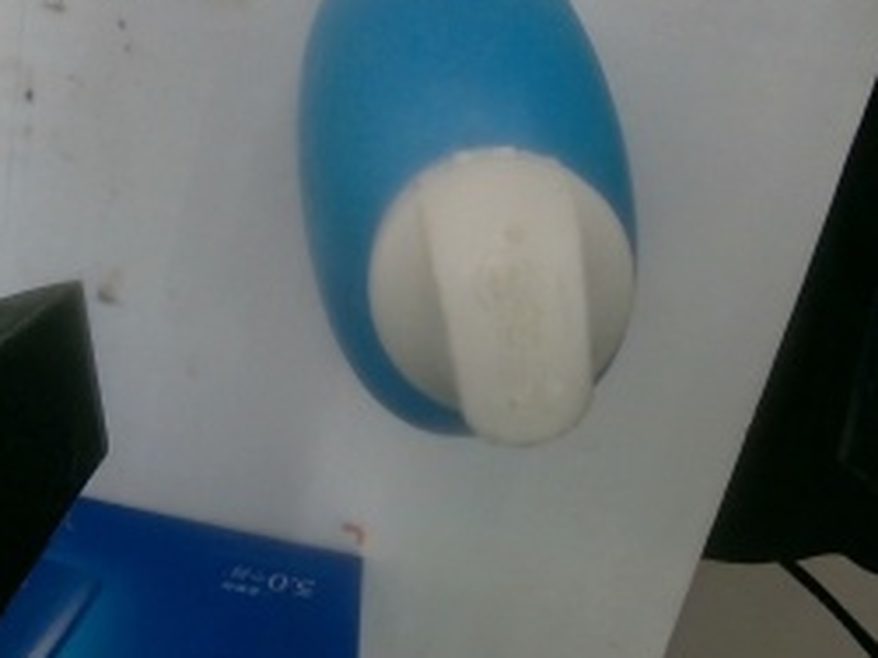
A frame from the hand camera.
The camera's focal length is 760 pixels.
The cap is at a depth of 3.3 inches.
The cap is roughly 1.3 inches across.
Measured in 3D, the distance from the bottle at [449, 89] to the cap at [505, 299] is 1.3 inches.
